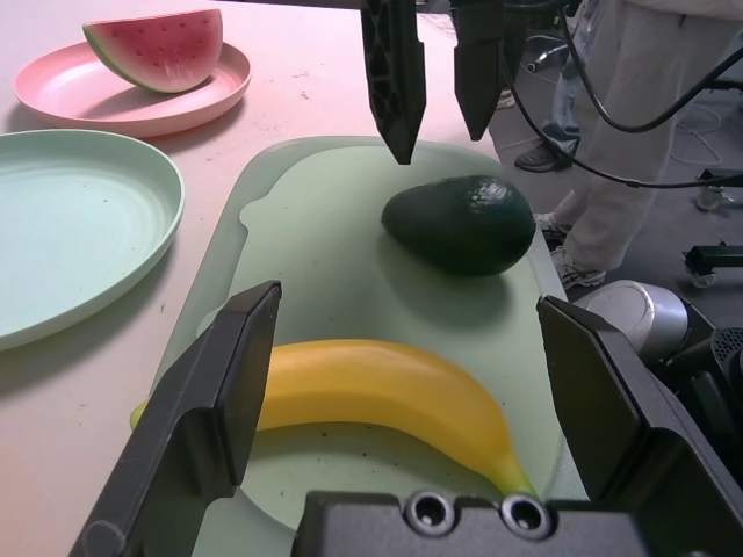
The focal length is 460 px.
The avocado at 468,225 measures 6 cm across.
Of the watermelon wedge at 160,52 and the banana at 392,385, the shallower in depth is the banana.
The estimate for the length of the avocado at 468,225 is 9 cm.
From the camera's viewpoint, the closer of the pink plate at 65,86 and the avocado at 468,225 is the avocado.
